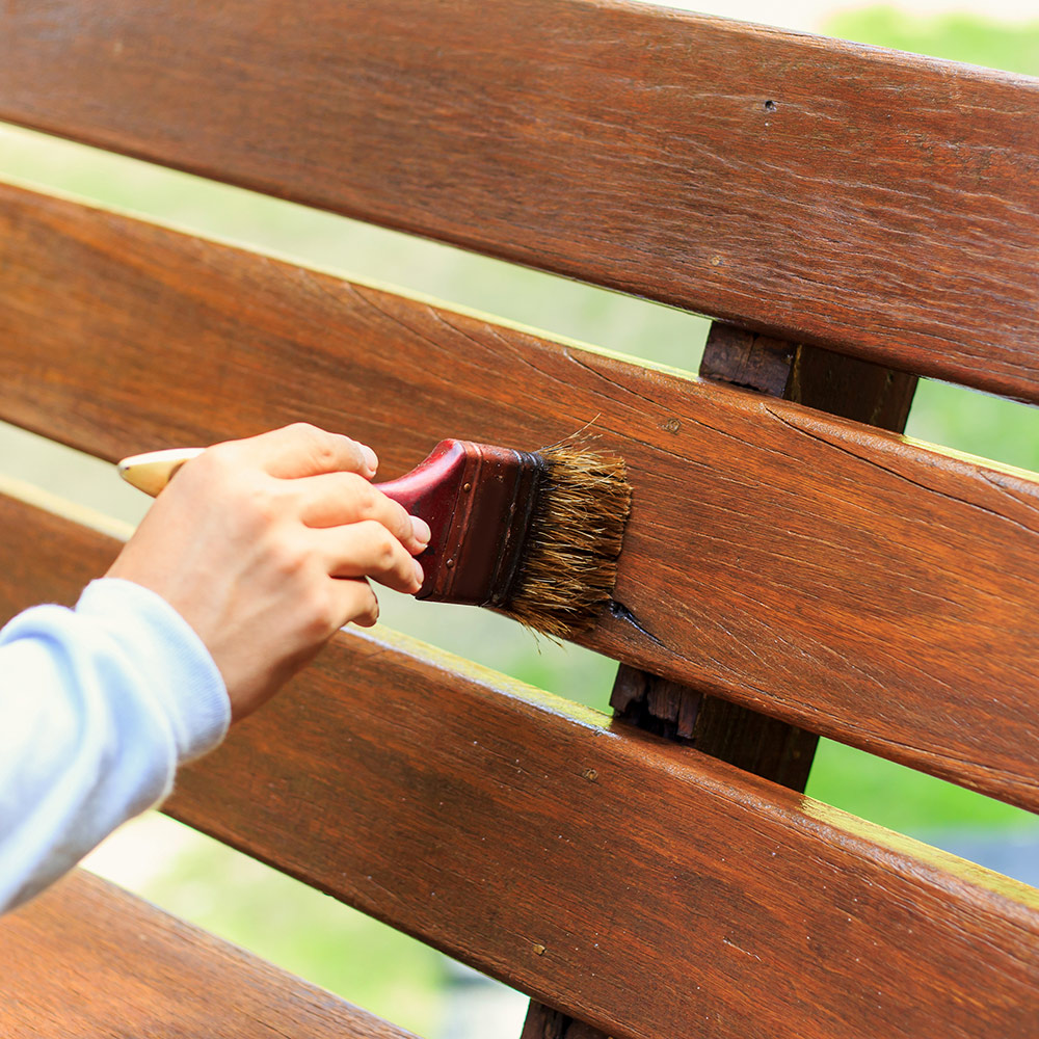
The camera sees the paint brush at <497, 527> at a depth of 0.648 m.
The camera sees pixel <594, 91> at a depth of 0.693 m.
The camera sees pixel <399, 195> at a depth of 0.740 m.
